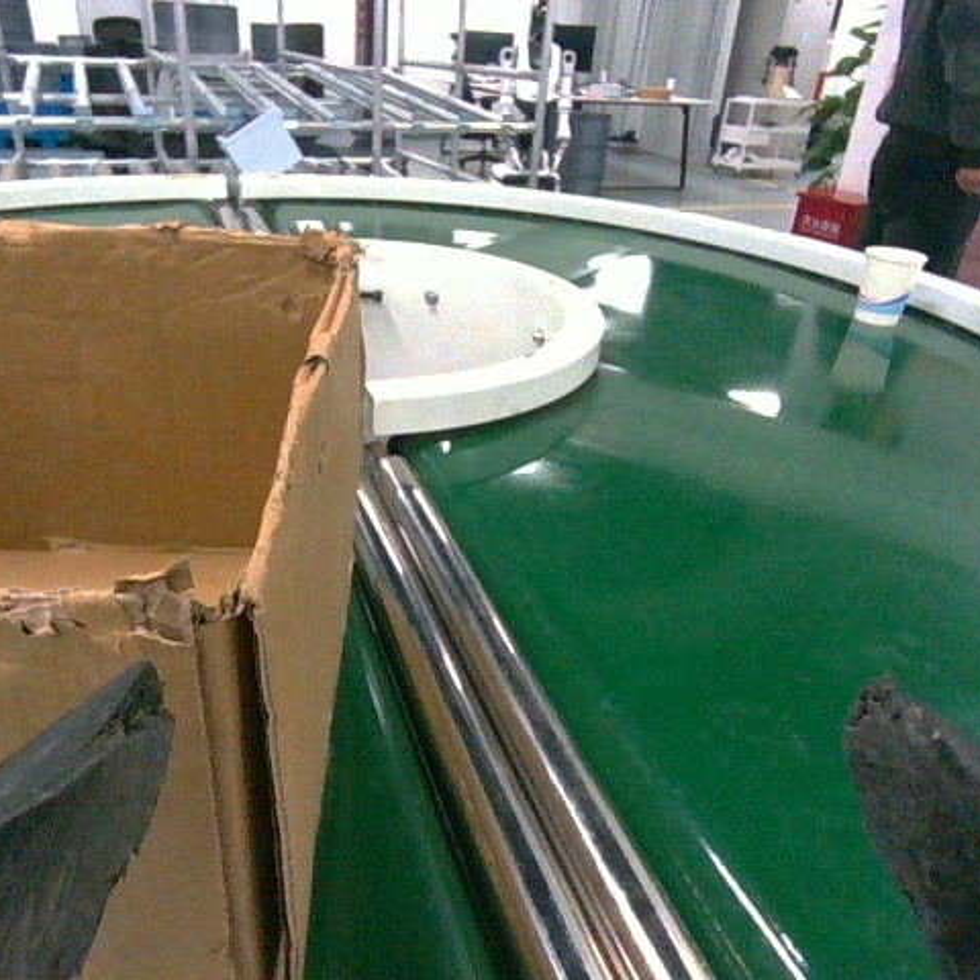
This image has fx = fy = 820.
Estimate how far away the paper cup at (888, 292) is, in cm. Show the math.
Real size ≈ 10.1 cm
Opposite edges: (883, 325), (896, 247)
Size in the image = √((896 − 883)² + (325 − 247)²) = 79 px
Depth = focal length × real size ÷ size in the image = 820 × 10.1 ÷ 79 = 104.8 cm
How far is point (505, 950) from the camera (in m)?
0.311
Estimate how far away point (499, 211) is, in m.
1.500
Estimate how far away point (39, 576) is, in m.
0.472
